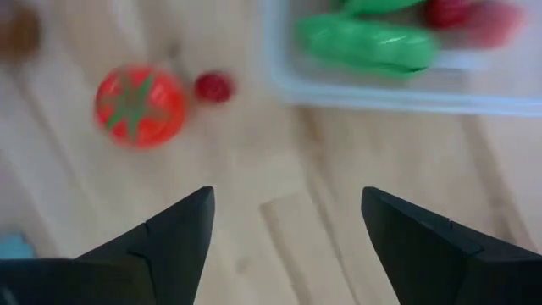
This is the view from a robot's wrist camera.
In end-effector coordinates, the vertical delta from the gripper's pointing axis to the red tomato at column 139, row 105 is 2.3 centimetres up.
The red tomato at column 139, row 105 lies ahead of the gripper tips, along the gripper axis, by 7.3 centimetres.
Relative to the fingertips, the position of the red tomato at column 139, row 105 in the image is higher.
